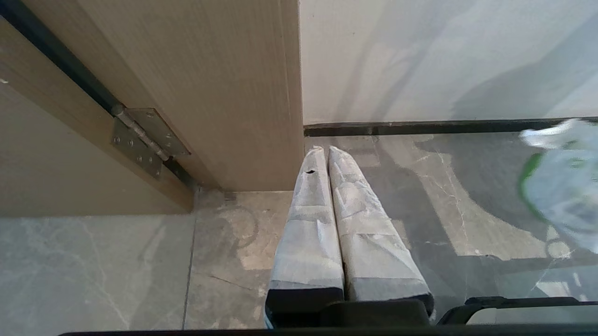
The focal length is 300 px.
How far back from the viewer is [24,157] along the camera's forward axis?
0.417 m

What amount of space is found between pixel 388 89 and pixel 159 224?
591mm

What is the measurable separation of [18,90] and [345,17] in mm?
416

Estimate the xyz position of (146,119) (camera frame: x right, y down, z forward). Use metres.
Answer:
(-0.229, -0.082, 0.454)

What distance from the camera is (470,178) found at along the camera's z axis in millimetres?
743

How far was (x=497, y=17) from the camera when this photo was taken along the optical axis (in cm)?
47.3

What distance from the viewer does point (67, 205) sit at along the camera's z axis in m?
0.625

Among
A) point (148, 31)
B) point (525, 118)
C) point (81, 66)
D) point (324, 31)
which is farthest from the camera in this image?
point (525, 118)

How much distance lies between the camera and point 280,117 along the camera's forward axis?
1.440 ft

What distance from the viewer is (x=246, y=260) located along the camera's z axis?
673 millimetres

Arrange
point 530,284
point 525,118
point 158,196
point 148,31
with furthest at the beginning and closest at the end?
point 525,118 → point 530,284 → point 158,196 → point 148,31

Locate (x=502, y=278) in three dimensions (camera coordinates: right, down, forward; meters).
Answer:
(0.438, 0.226, 0.652)

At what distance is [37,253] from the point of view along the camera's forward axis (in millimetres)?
696

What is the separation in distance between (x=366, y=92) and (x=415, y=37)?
16.0 centimetres

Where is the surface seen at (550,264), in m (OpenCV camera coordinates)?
(0.548, 0.198, 0.662)

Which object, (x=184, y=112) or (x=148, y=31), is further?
(x=184, y=112)

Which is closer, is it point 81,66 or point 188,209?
point 81,66

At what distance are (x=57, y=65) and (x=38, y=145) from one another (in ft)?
0.391

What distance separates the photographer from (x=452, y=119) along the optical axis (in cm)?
75.8

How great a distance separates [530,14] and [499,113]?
312 millimetres

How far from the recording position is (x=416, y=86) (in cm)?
62.9

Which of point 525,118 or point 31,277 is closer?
point 31,277

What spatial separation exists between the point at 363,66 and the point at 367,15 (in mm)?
116
